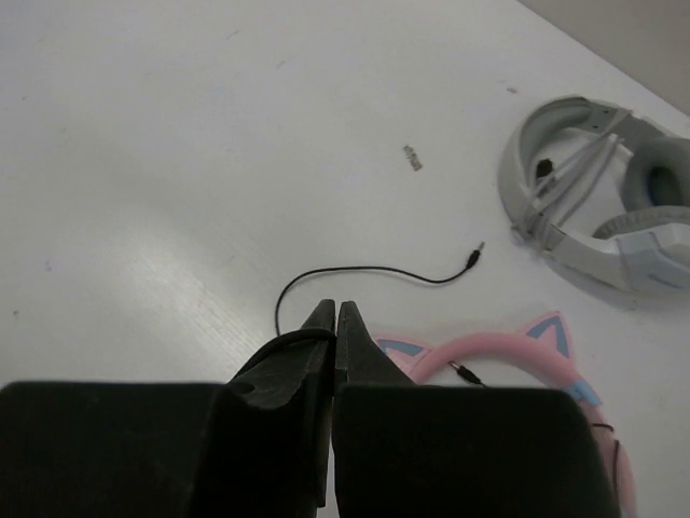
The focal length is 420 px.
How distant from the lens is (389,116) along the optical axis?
44.4 centimetres

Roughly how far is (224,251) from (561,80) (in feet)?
1.45

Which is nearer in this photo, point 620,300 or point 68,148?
point 68,148

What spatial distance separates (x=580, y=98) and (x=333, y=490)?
481 millimetres

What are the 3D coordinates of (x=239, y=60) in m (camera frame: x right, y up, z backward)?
(-0.120, 0.204, -0.441)

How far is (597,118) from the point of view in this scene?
0.44 m

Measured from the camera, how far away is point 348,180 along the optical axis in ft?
1.33

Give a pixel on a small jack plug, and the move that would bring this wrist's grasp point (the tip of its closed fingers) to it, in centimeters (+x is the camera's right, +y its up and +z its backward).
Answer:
[474, 256], offset (11.8, 1.9, -24.3)

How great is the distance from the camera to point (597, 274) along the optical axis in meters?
0.38

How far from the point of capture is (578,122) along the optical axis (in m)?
0.45

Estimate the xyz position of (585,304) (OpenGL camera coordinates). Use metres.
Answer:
(0.218, -0.046, -0.396)

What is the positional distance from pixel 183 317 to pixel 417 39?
40.3 cm

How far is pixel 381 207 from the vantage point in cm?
40.1

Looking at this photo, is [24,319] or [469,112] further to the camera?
[469,112]

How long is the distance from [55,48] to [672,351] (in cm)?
66.0

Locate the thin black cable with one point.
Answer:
(367, 268)

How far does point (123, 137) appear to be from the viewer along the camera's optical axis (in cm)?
38.6

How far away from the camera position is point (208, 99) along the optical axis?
41.7 cm
